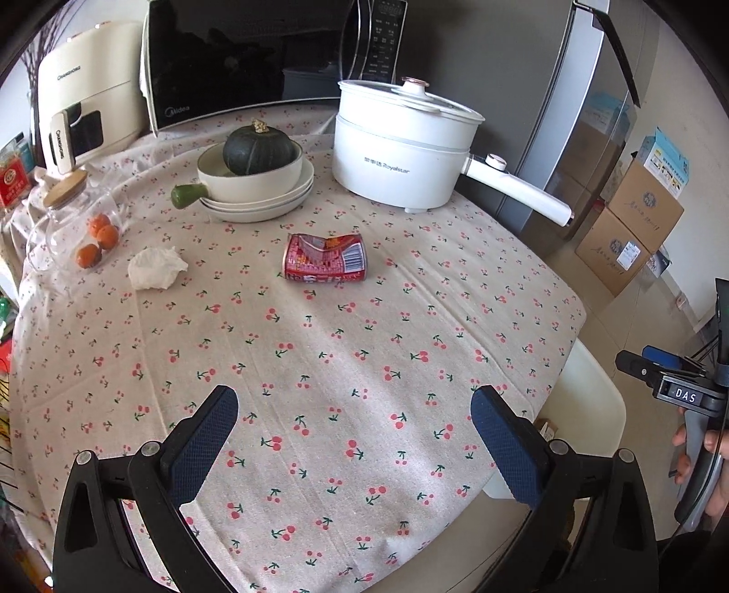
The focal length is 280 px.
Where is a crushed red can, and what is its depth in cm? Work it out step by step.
Pixel: (325, 261)
Edges: (283, 257), (366, 258)
Apparent size = sqrt((366 - 283)^2 + (258 - 257)^2) = 83 px
True size ≈ 8.1 cm
Depth = focal length * true size / apparent size = 280 * 8.1 / 83 = 27.3 cm
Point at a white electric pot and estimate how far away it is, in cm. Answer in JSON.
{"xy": [401, 142], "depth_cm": 31.9}
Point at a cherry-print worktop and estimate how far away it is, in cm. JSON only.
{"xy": [319, 365], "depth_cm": 24.6}
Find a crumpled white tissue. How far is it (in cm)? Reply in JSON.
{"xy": [156, 268], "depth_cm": 25.0}
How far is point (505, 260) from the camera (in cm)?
38.0
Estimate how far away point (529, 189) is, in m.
0.36
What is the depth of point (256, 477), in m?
0.18
